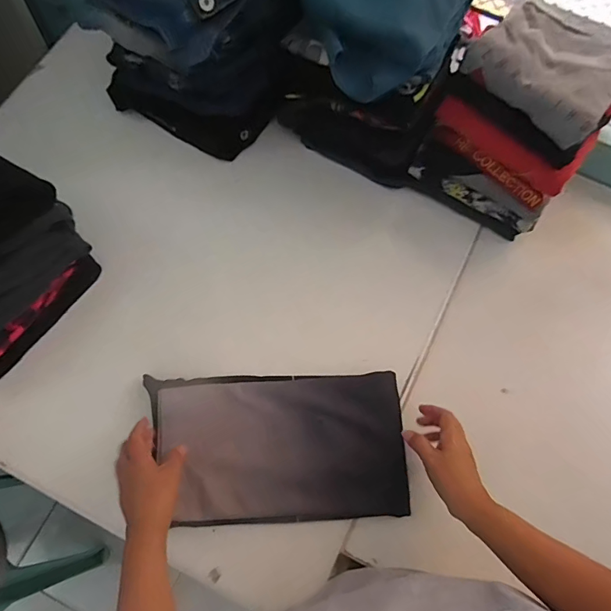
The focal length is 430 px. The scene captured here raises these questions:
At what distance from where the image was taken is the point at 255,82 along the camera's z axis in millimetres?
657

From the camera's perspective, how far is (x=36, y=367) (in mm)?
629

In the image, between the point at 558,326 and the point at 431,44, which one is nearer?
the point at 431,44

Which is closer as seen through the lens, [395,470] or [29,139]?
[395,470]

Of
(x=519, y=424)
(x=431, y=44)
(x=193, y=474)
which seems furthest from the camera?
(x=519, y=424)

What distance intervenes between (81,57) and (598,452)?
39.87 inches

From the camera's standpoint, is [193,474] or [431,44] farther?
[431,44]

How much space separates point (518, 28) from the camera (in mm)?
576

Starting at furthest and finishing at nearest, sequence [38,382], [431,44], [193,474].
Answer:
[38,382], [431,44], [193,474]

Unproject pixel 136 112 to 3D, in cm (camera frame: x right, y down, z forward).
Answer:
(-27.3, -30.2, 71.0)

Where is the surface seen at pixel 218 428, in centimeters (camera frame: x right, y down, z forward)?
(-11.1, 15.7, 52.1)

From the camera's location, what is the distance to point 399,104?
0.594m

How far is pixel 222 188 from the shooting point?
0.756 metres

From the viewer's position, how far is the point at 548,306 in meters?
0.696

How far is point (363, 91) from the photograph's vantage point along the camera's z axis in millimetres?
554

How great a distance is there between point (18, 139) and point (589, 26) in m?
0.879

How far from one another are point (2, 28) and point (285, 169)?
0.577 metres

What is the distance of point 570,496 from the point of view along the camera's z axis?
64.5cm

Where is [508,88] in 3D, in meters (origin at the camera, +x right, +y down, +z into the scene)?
(0.239, -0.252, 0.561)

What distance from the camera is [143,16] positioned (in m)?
0.541

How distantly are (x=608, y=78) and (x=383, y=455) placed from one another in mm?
521

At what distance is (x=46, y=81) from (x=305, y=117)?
42.2cm

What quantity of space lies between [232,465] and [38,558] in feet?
3.583
